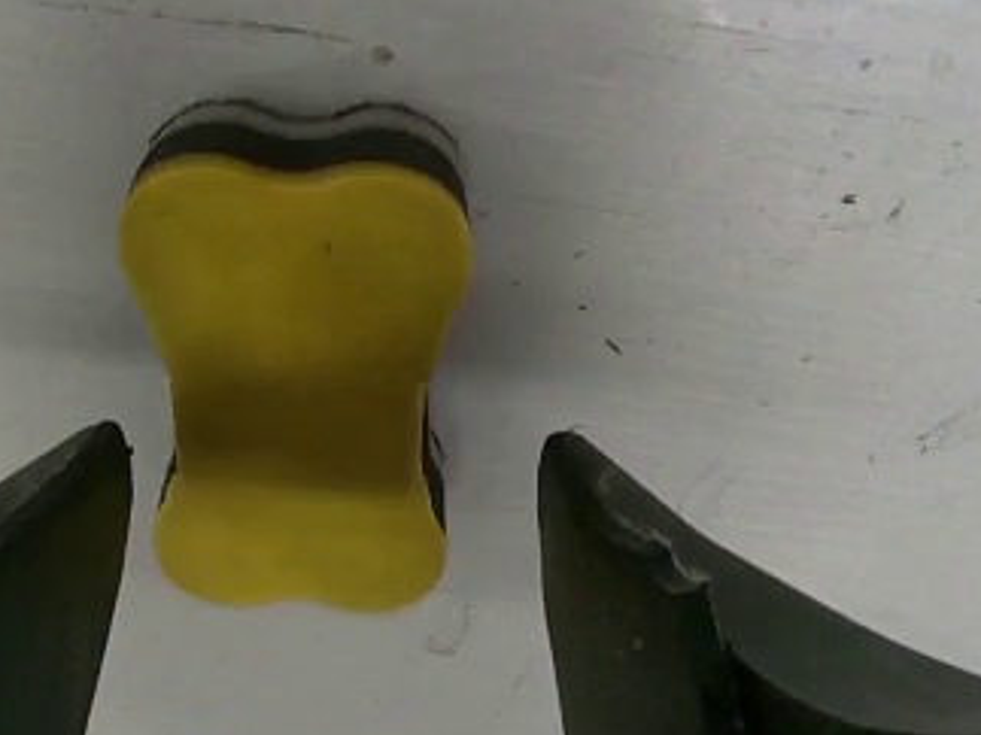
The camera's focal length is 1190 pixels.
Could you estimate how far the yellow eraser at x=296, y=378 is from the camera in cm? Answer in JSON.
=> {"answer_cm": 14.6}
